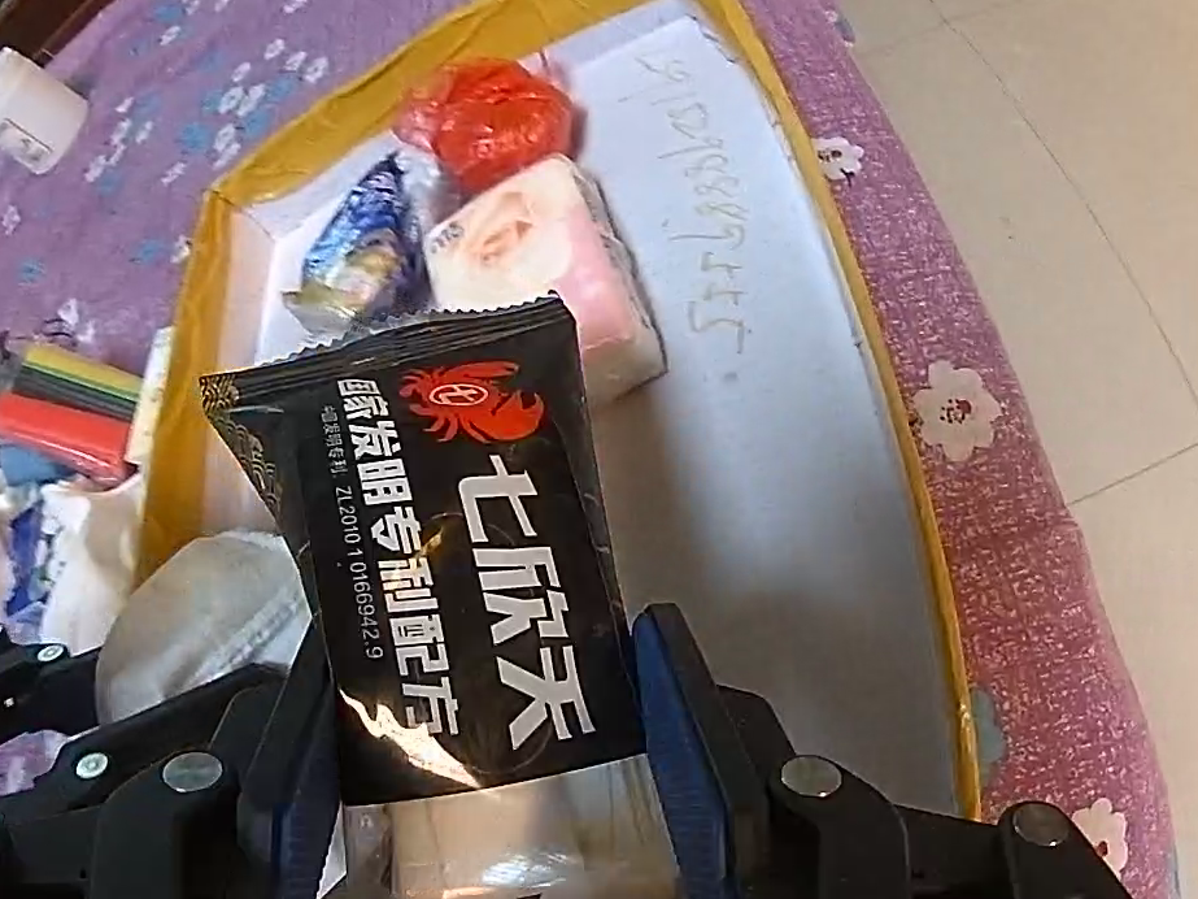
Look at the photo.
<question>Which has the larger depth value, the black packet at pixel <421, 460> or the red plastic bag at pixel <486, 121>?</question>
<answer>Farther: the red plastic bag</answer>
